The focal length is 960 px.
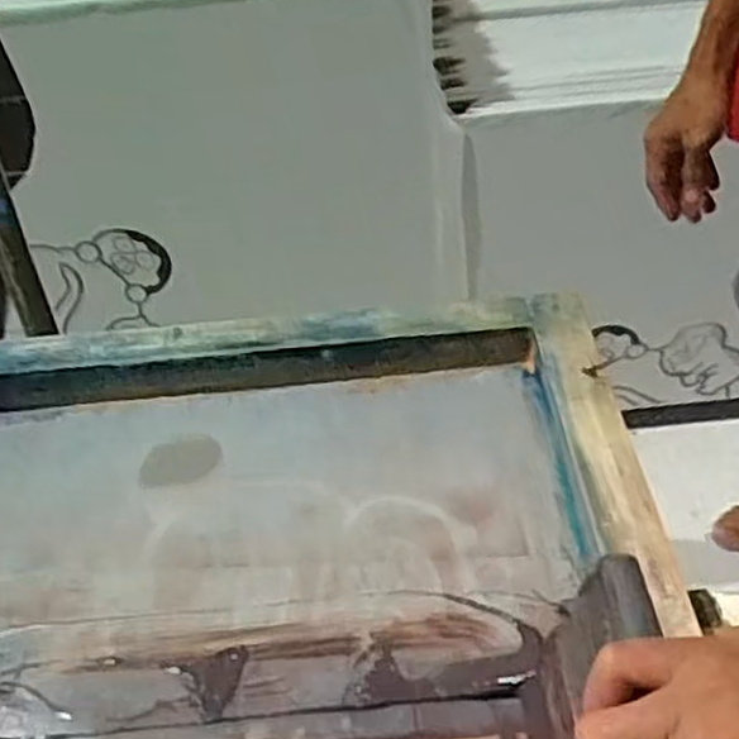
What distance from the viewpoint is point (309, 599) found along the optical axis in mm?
526

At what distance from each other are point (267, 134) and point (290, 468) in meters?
0.635

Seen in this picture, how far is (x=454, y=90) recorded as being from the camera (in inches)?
48.62

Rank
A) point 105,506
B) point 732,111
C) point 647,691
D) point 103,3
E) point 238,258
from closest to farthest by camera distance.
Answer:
point 647,691 → point 105,506 → point 732,111 → point 103,3 → point 238,258

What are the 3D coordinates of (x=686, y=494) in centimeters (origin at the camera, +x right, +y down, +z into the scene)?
(49.2, 19.3, 149.4)

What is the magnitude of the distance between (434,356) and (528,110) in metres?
0.661

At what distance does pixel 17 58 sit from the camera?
1047 mm

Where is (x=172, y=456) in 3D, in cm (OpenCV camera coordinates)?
(-12.3, 5.4, 60.2)

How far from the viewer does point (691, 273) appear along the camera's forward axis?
140.2 cm

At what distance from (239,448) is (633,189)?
85.7 centimetres

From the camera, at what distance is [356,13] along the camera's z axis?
3.384ft

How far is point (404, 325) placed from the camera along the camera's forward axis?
0.636 m

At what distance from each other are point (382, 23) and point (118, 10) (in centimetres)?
28.8

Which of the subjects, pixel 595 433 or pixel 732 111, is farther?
pixel 732 111

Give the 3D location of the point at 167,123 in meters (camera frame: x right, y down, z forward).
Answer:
(-0.236, -0.288, 1.103)

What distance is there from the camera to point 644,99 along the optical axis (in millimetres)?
1194

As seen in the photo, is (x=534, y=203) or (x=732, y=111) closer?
(x=732, y=111)

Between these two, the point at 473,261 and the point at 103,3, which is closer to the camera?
the point at 103,3

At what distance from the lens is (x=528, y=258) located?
1.340 meters

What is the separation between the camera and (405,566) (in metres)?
0.539

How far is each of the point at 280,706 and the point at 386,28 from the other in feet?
2.649

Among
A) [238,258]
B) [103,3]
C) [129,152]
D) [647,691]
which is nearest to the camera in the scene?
[647,691]

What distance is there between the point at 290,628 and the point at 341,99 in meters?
0.742
